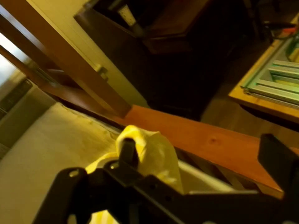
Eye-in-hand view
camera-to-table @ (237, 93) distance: 65.6 cm.
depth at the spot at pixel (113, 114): 65.4 cm.
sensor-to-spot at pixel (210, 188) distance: 48.1 cm.
